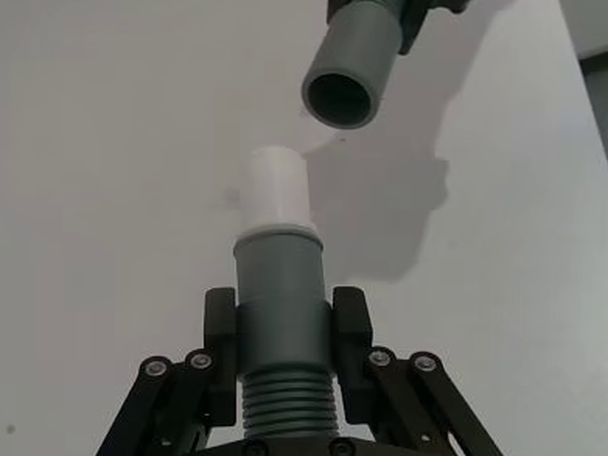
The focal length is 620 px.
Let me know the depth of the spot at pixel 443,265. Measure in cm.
32.0 centimetres or so.
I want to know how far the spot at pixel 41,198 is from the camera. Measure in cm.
Approximately 39.2 centimetres.
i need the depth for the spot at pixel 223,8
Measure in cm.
Depth: 49.0 centimetres.
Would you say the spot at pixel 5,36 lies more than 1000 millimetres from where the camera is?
no
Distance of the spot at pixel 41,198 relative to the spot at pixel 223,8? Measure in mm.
roughly 214 millimetres
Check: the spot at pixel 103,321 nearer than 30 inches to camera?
yes
